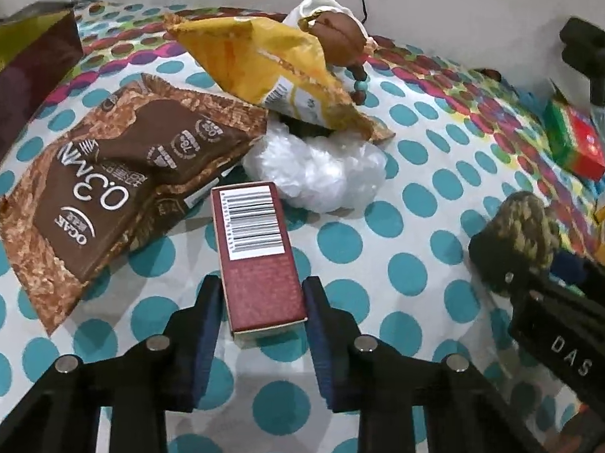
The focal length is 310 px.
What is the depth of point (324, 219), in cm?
16.0
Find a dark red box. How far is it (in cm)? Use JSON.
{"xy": [259, 257], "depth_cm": 11.5}
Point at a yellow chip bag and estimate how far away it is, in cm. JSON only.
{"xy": [282, 65], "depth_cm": 14.0}
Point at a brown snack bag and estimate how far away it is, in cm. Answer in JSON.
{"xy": [125, 186], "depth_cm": 11.8}
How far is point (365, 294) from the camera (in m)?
0.137
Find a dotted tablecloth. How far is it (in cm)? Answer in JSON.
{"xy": [393, 236], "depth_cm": 15.6}
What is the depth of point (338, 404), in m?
0.063
